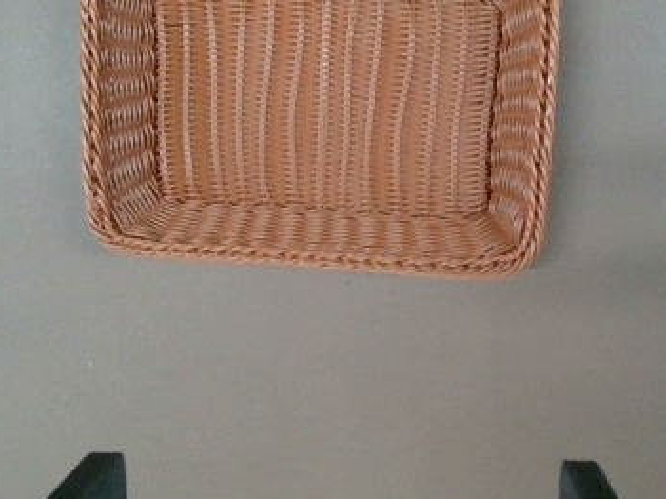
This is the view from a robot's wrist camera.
Can you tell me which is farther away, the surface at (134, 461) or the surface at (585, 208)? Reply in plain English. In terms of distance to the camera, between the surface at (134, 461) and the surface at (585, 208) the larger belongs to the surface at (134, 461).
How far away from the viewer does the surface at (250, 488) sit? Reply in plain English. The range from the camera to the surface at (250, 488) is 0.671 m.
Find the depth of the surface at (657, 237). Reply in plain English. The distance from the camera to the surface at (657, 237) is 0.587 m.
